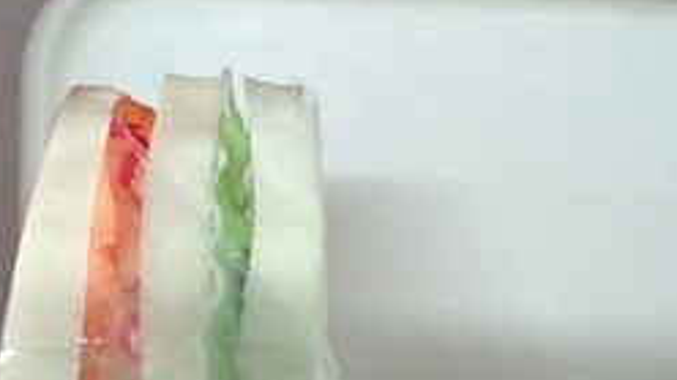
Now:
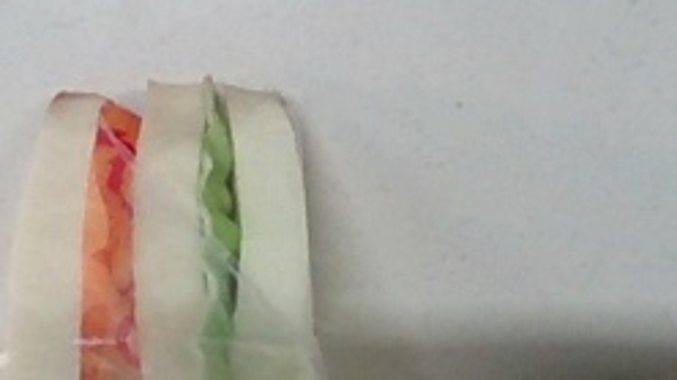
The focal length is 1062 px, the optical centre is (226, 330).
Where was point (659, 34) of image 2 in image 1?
out of view
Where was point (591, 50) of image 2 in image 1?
out of view
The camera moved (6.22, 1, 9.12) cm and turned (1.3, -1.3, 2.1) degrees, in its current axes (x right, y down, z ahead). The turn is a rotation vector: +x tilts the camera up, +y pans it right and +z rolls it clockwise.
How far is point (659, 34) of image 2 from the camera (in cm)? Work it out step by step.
Match in image 1: out of view, so can't triangulate
Estimated depth ≈ 19.5 cm
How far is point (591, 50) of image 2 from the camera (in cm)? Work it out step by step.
Match in image 1: out of view, so can't triangulate
Estimated depth ≈ 19.7 cm
